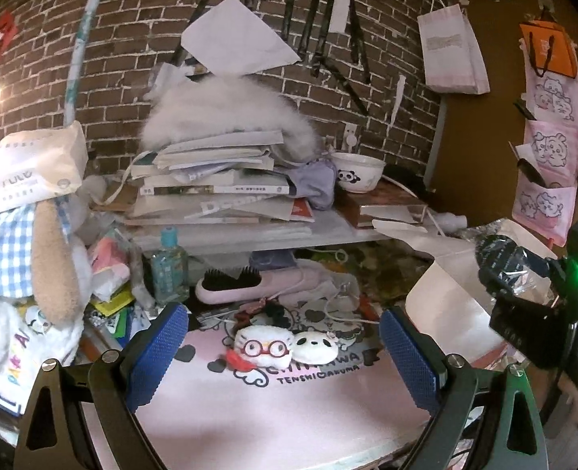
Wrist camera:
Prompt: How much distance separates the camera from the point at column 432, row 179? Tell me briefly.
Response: The distance between the lens and the point at column 432, row 179 is 75.7 cm.

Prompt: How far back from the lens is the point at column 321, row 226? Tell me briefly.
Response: From the viewpoint of this photo, the point at column 321, row 226 is 41.2 cm away.

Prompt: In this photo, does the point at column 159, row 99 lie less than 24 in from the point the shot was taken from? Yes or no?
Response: Yes

